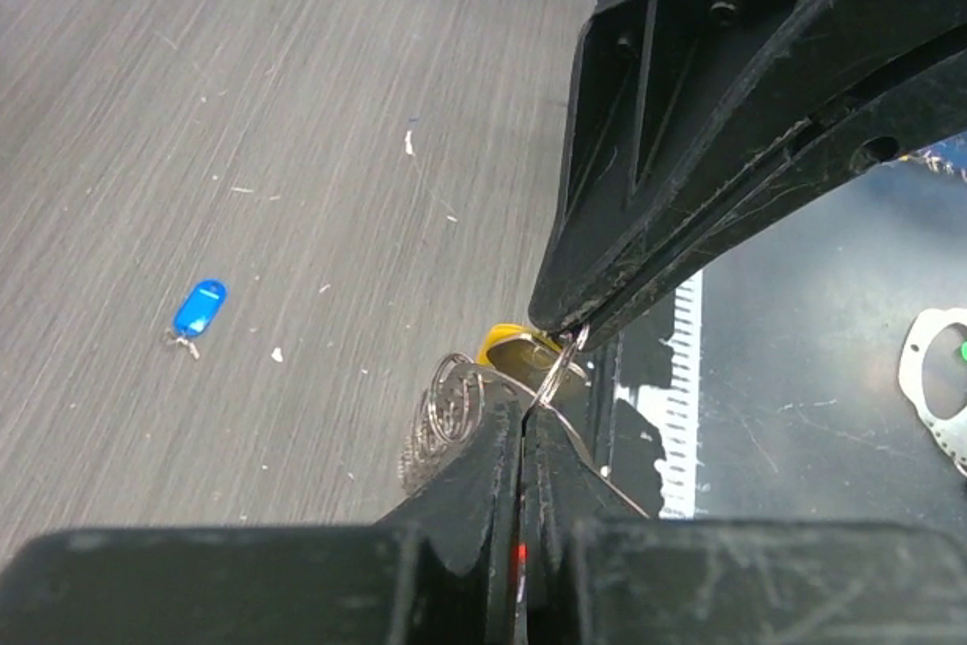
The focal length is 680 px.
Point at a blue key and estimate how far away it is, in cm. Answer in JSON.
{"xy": [197, 309], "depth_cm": 48.9}
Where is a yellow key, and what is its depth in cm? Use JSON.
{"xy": [505, 342], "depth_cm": 16.0}
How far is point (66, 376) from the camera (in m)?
0.452
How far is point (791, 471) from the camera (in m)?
0.529
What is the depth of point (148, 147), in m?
0.551
